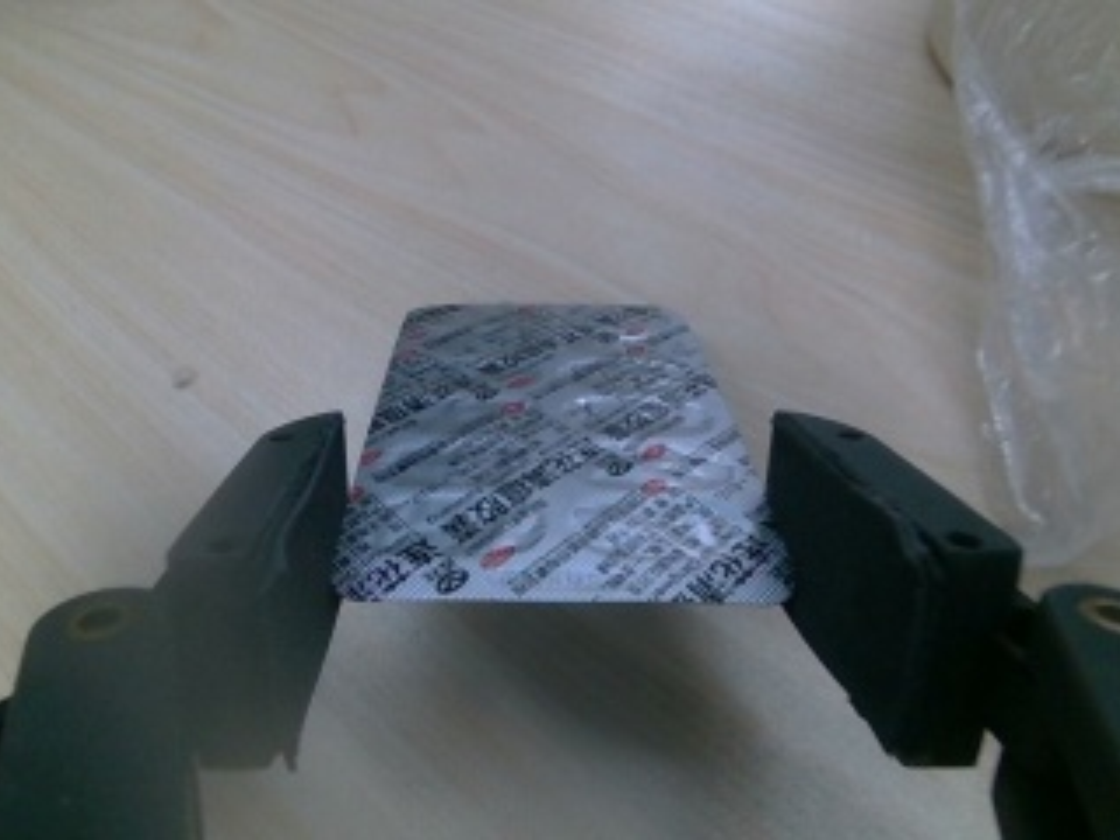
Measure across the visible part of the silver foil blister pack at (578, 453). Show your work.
True span ≈ 5.1 cm
Edge pixels: (363, 452), (748, 455)
Apparent span = sqrt((748 - 363)^2 + (455 - 452)^2) = 385 px
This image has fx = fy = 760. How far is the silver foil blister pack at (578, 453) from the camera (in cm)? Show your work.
Distance = focal length * true span / apparent span = 760 * 5.1 / 385 = 10.1 cm
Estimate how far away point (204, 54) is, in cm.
25.4
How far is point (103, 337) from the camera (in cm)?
18.0
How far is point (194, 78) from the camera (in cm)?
24.6
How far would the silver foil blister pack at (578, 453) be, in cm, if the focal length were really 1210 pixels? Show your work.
Distance = focal length * true span / apparent span = 1210 * 5.1 / 385 = 16.0 cm
